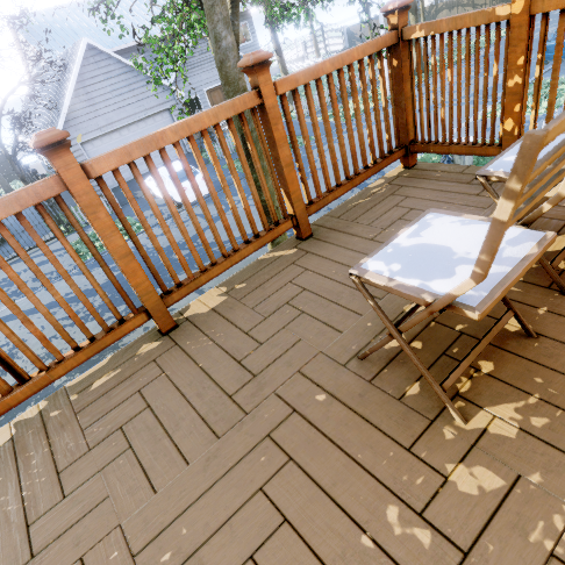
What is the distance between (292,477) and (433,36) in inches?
106

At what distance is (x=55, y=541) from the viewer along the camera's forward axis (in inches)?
50.9

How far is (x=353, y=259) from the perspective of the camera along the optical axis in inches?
87.0

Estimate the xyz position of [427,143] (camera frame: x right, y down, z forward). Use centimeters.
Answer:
(110, -104, 285)

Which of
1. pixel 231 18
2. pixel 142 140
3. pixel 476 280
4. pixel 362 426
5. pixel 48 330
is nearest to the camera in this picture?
pixel 476 280

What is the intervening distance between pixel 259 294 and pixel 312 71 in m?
1.34

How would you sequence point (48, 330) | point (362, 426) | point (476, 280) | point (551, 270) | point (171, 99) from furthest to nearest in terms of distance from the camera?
point (171, 99), point (48, 330), point (551, 270), point (362, 426), point (476, 280)

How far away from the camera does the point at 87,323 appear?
424 inches

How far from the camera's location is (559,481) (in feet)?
3.28

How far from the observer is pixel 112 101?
19083mm

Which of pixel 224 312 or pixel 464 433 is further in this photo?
pixel 224 312

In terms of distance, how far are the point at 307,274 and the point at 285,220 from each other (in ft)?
1.47

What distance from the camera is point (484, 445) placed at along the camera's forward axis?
3.73 feet

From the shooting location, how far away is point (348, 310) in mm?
1852

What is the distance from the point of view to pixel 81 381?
2.00 m

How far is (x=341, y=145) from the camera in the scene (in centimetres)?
258

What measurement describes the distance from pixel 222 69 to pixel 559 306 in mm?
7019

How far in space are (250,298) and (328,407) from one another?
3.08 ft

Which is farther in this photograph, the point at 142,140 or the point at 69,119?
the point at 69,119

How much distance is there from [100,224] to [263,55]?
1.19 m

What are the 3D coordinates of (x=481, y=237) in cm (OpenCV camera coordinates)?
(63, -14, 117)

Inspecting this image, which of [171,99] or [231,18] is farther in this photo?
[171,99]

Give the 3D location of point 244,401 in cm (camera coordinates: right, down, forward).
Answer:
(-16, 51, 157)
